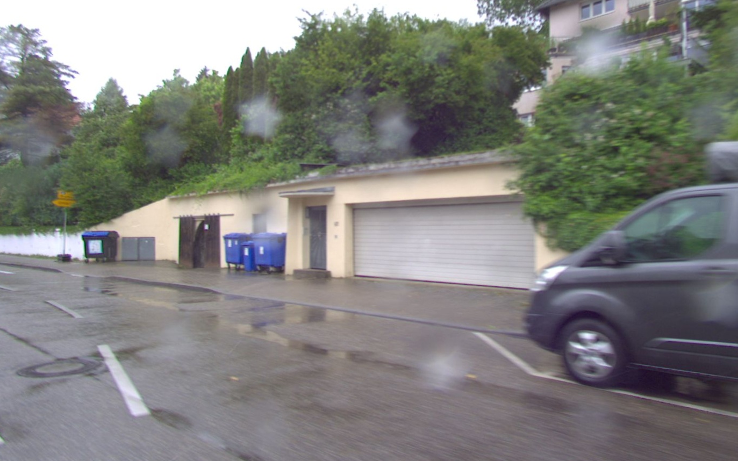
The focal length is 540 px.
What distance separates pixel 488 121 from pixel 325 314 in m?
15.0

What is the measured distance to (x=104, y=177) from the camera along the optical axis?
2692cm

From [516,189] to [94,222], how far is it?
2322 cm

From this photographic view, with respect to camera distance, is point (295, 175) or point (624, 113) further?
point (295, 175)

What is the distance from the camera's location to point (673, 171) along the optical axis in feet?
29.2

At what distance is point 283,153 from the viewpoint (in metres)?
20.5

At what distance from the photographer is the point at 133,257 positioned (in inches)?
1052

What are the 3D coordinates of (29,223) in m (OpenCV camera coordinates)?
(-20.37, -0.44, 33.43)

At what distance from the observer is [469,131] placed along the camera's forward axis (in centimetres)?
2246

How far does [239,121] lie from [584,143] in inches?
777

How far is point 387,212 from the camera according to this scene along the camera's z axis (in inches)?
600

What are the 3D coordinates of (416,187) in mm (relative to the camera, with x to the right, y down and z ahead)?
(1271, -1084, 13985)

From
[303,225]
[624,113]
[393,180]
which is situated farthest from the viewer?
[303,225]

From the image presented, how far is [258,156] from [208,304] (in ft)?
41.7

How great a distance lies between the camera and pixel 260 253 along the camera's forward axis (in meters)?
18.4

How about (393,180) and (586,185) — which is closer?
(586,185)

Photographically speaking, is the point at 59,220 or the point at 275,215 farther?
the point at 59,220

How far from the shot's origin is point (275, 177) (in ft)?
62.8

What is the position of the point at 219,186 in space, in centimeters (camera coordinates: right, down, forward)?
(-640, -184, 2342)

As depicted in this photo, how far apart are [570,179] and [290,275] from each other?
10.4 m

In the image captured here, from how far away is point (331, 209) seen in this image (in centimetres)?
1642

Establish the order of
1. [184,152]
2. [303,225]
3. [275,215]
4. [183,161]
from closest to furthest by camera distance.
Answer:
[303,225] < [275,215] < [184,152] < [183,161]

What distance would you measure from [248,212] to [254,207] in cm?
52
